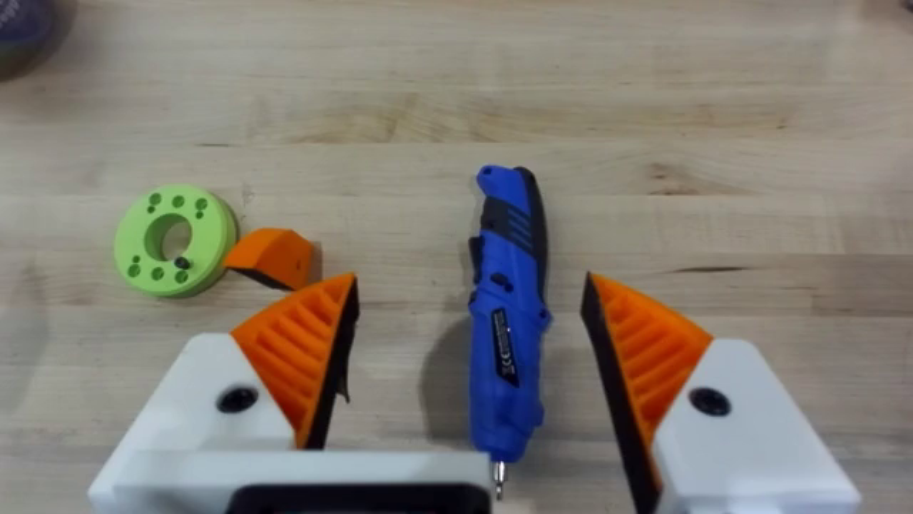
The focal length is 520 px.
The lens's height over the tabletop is 15 inches.
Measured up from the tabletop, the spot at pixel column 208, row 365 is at 11 inches.
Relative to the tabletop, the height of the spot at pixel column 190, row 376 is 11 inches.
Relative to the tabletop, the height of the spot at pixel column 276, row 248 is 2 inches.
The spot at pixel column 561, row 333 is 0 inches above the tabletop.
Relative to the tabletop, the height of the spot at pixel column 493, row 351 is 3 inches.
